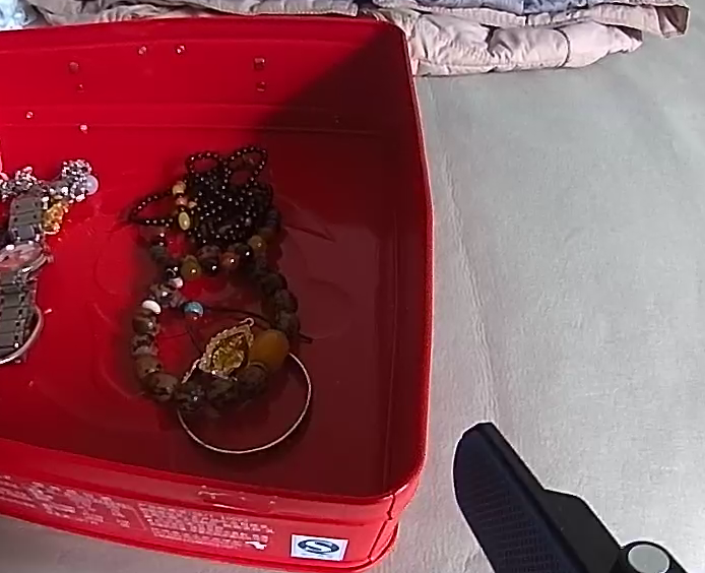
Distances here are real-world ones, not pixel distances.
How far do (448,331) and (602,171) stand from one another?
0.15 metres

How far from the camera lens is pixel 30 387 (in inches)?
8.53

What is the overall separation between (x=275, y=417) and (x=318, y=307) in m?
0.05

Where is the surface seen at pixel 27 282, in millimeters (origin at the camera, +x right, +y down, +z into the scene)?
(-137, 0, 240)

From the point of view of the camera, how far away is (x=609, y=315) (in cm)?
25.7

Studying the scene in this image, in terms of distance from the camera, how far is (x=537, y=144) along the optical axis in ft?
1.09

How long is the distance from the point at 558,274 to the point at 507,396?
7.0 centimetres

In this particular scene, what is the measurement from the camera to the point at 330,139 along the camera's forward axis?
0.32 m

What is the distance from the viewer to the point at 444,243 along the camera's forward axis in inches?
11.00

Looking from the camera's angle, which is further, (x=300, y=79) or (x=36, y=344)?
(x=300, y=79)

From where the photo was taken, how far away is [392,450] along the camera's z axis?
7.75 inches

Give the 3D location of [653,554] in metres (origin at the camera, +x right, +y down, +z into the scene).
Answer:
(0.044, 0.037, 0.075)

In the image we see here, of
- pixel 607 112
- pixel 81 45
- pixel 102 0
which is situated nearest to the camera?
pixel 81 45

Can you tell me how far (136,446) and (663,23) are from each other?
45.1cm

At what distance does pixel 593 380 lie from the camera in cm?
23.6

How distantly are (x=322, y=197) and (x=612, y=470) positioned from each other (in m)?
0.18

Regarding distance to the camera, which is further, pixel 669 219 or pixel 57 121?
pixel 57 121

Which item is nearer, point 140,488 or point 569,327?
point 140,488

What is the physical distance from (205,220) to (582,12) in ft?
0.99

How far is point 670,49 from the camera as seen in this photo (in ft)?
1.42

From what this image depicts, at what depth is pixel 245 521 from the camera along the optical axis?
0.486 feet

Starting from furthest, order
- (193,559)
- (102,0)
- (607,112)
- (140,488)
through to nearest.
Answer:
(102,0) > (607,112) > (193,559) > (140,488)

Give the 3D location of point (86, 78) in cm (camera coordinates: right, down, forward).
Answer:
(-14.2, -11.4, 30.5)
